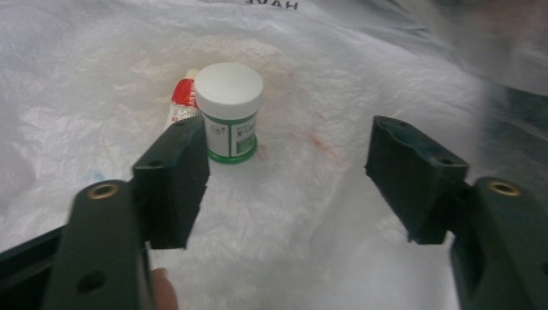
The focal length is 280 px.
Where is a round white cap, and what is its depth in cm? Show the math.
Pixel: (226, 82)
Edges: (195, 91), (261, 91)
Apparent span = 261 - 195 = 66 px
Actual span ≈ 3.7 cm
Depth = focal length * actual span / apparent span = 280 * 3.7 / 66 = 15.7 cm
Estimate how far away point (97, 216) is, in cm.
6.1
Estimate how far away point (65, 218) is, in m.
0.153
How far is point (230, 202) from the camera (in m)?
0.173
